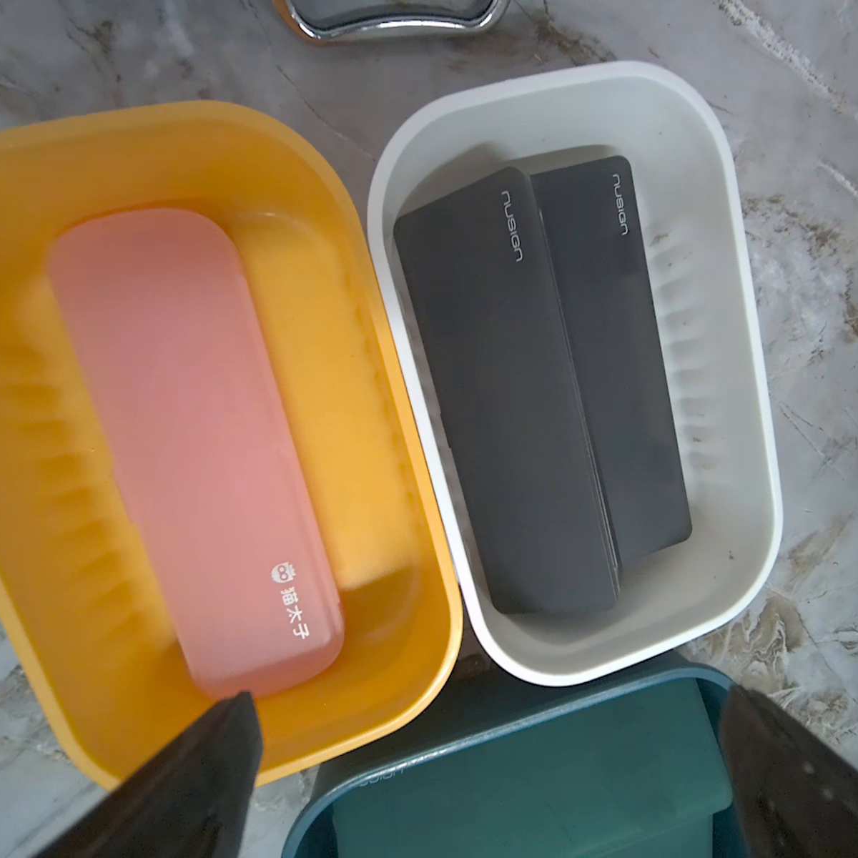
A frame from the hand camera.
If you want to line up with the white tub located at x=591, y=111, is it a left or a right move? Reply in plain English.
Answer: Compared with the jaws, the white tub located at x=591, y=111 is off to the right.
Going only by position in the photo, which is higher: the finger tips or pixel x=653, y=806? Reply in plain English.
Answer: The finger tips are higher in the photo.
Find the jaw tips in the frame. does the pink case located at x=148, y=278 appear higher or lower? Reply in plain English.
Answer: In the frame, the pink case located at x=148, y=278 appears higher than the jaw tips.
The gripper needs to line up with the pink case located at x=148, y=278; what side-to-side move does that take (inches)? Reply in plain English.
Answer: The left/right gap between the gripper fingers and the pink case located at x=148, y=278 measures 5.8 inches left.
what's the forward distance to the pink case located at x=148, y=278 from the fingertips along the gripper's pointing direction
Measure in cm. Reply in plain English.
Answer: The axial distance from the jaws to the pink case located at x=148, y=278 is 15.4 centimetres.
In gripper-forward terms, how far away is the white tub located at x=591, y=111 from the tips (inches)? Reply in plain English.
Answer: The forward offset of the white tub located at x=591, y=111 from the gripper's fingertips along the gripper's pointing direction is 7.3 inches.
